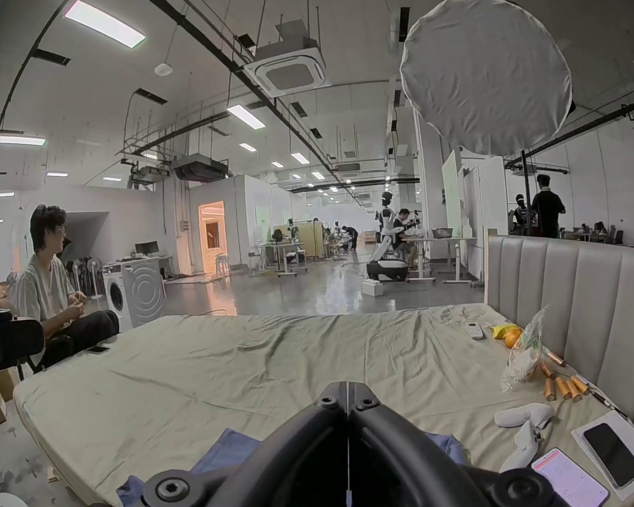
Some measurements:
- How far does the spot at [258, 203] lie from the point of view of this shot?
A) 45.92 m
B) 14.10 m
C) 25.45 m
D) 7.82 m
- D)
- Next, the distance between the spot at [258, 203] and the spot at [460, 284].
A) 3.21 m
B) 6.26 m
- B)
- what depth is the spot at [460, 284] at
A) 3.52 m
B) 12.48 m
C) 6.63 m
- A)
- Depth estimate for the spot at [236, 68], please.
A) 3.21 m
B) 1.72 m
- A)
- Looking at this photo, is the spot at [194, 233] farther from the camera than the spot at [540, 351]?
A) Yes
B) No
- A)
- Guess how far the spot at [294, 281] is from the lens.
A) 12.27 m
B) 3.45 m
C) 8.04 m
D) 5.27 m
- D)
- Camera-to-spot at [497, 160] range?
A) 1.57 m
B) 2.29 m
- B)
